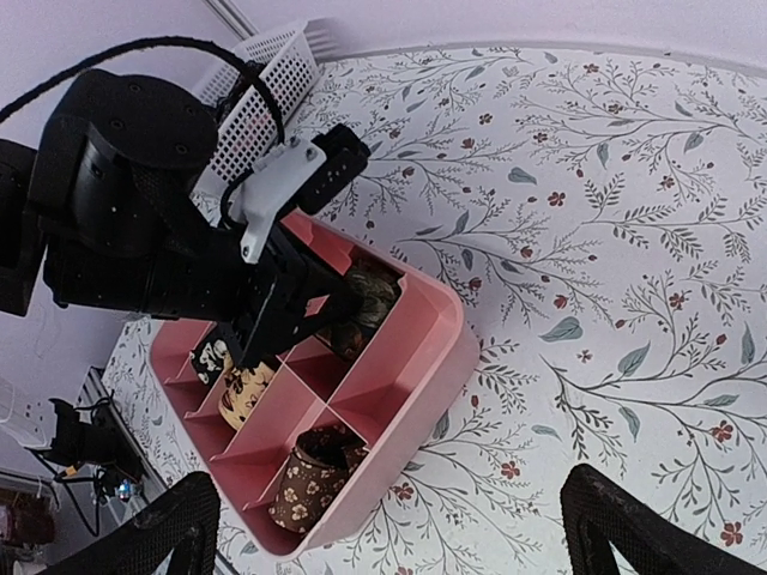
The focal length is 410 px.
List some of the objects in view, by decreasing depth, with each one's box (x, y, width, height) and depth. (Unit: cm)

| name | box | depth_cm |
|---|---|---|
| white plastic basket | [193, 22, 126, 174] | 57.8 |
| pink divided storage box | [151, 213, 328, 348] | 34.2 |
| brown floral rolled cloth | [268, 424, 99, 110] | 27.1 |

